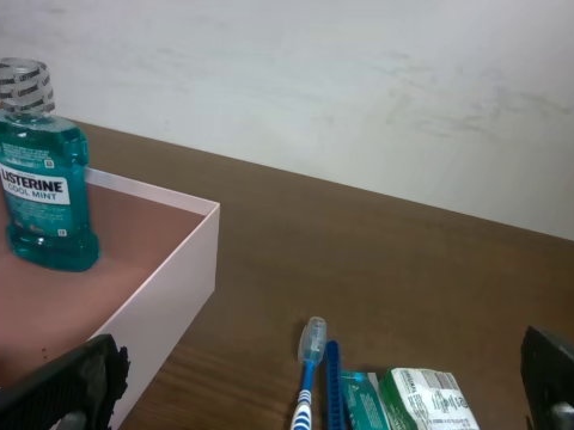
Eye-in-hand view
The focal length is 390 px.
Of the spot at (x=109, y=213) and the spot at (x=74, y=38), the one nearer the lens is the spot at (x=109, y=213).
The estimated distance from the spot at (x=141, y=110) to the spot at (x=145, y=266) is 38.0 cm.
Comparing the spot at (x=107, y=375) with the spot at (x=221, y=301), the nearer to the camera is the spot at (x=107, y=375).
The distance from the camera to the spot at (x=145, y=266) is 37.4 cm.
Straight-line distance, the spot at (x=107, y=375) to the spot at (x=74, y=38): 69.3 cm.
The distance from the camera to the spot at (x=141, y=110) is 66.0 cm.
